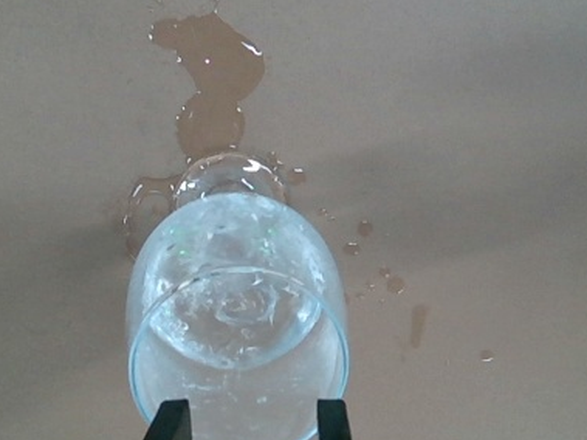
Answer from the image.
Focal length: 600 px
estimated depth of the spot at pixel column 265, row 213 (inches):
10.0
distance from camera to the spot at pixel column 350, row 55 (inches):
13.6
the spot at pixel column 61, row 244 camera range (inches):
14.0
true distance the spot at pixel column 61, row 244 to the spot at pixel column 408, row 163 (inches):
8.4
the spot at pixel column 508, row 30 distance from viewpoint (inches):
13.8
the spot at pixel column 299, row 89 camera distance (inches):
13.7
